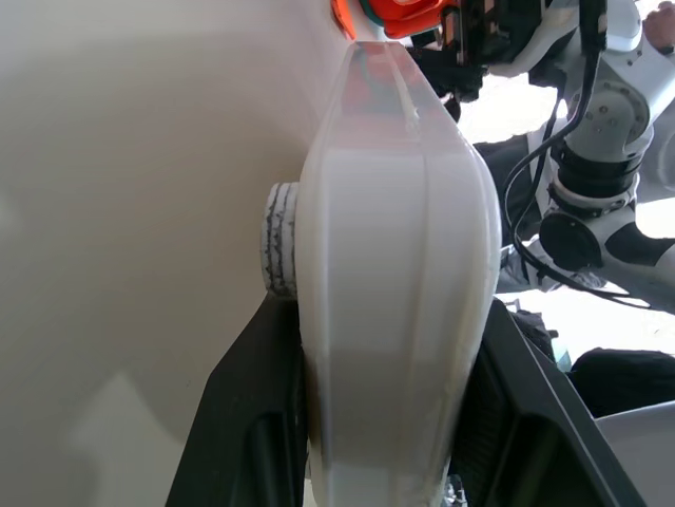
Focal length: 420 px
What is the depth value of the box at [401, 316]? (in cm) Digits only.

6

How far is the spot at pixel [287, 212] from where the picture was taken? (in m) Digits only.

0.07

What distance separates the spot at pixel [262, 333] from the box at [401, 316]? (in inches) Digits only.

1

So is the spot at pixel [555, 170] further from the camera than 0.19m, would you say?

yes

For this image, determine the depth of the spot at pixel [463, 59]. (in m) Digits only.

0.26

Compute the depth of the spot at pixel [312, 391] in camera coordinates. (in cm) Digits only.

7

